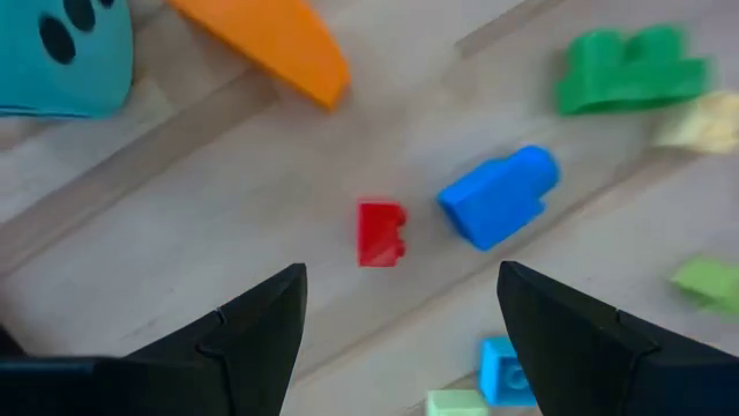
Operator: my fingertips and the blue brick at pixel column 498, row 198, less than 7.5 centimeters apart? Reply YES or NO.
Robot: NO
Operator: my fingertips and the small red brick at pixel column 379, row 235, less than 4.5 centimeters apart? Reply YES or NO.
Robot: NO
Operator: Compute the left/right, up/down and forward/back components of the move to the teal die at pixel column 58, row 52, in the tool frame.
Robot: left: 13.2 centimeters, up: 6.4 centimeters, forward: 5.8 centimeters
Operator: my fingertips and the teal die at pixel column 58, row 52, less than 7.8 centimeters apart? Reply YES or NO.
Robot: NO
